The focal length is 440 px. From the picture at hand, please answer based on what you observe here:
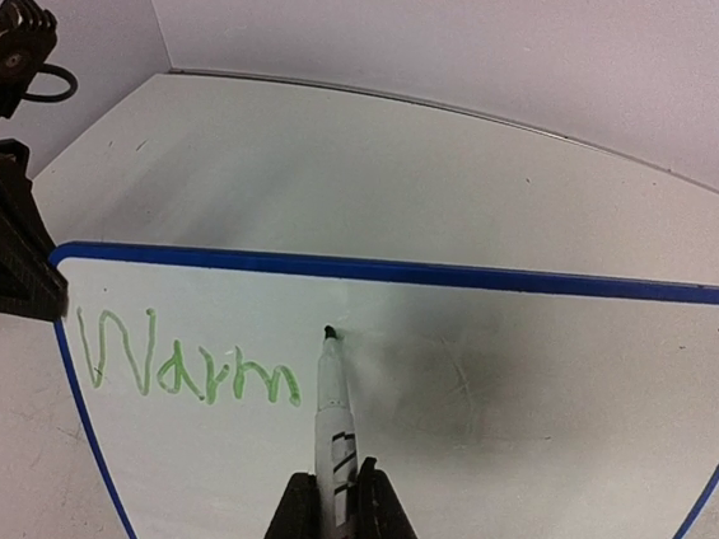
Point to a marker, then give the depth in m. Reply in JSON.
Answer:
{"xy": [331, 416], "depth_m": 0.108}

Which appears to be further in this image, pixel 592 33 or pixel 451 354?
pixel 592 33

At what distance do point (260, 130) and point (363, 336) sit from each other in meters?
0.47

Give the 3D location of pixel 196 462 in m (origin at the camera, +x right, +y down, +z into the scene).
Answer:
(-0.071, 0.085, 0.171)

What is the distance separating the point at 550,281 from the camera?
0.397ft

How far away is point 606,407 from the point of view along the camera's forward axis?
13.2 cm

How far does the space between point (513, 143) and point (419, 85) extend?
170mm

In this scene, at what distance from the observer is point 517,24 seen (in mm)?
446

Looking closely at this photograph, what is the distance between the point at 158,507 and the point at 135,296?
0.13 metres

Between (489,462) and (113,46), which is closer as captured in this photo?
(489,462)

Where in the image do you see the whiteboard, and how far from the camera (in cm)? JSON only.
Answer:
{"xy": [522, 397], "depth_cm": 13.5}

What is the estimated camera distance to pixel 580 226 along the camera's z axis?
0.40 meters

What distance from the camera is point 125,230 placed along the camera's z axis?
43.7 cm

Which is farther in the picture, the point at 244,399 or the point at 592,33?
the point at 592,33

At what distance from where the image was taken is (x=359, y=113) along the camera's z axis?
0.54 meters

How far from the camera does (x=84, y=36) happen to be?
1.806 ft

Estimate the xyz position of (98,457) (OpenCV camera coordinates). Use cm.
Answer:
(-13.4, 9.7, 18.5)

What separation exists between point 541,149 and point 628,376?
416 millimetres

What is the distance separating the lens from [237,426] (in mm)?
158
